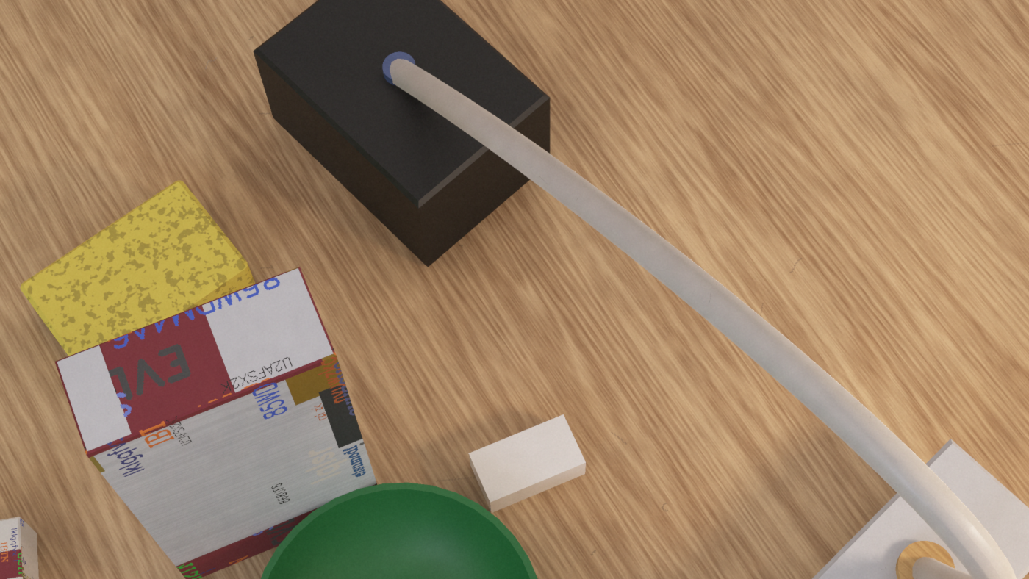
To grasp the block seen at (527, 463), what opening width is needed? Use a full sentence. The block seen at (527, 463) measures 2.8 cm across.
The block seen at (527, 463): how long? Use a full sentence. The object referred to as the block seen at (527, 463) is roughly 4.7 cm long.
Depth of the box seen at (221, 422) from the viewer? Use a full sentence. Seen from the camera, the box seen at (221, 422) lies at a depth of 59.8 cm.
The block seen at (527, 463) is how far from the box seen at (221, 422)? Use a full sentence. The Euclidean distance from the box seen at (221, 422) to the block seen at (527, 463) measures 18.3 cm.
